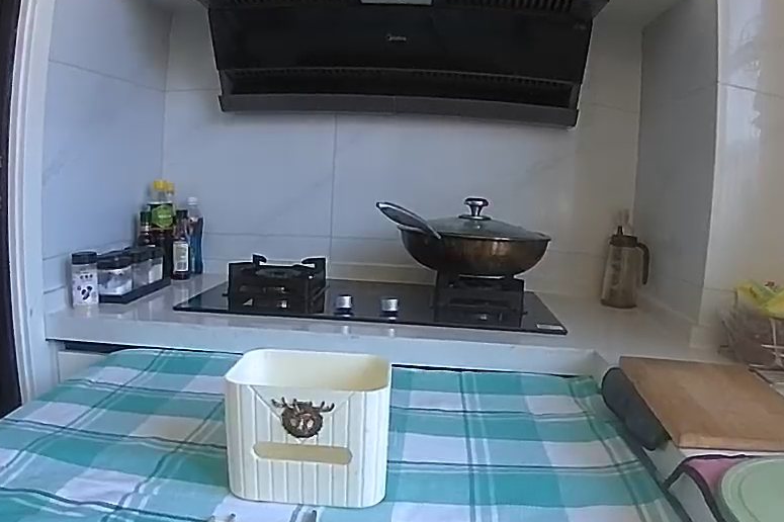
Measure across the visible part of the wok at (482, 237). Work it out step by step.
Physical span ≈ 29.4 cm
Endpoints: (402, 237), (547, 237)
Span in the image = 547 - 402 = 145 px
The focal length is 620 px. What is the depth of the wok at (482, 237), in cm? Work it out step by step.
Depth = focal length · physical span / span in the image = 620 · 29.4 / 145 = 125.7 cm
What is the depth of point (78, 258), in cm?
109.0
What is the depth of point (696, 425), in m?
0.63
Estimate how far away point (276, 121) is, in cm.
150.6
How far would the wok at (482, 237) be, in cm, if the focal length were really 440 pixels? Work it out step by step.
Depth = focal length · physical span / span in the image = 440 · 29.4 / 145 = 89.2 cm
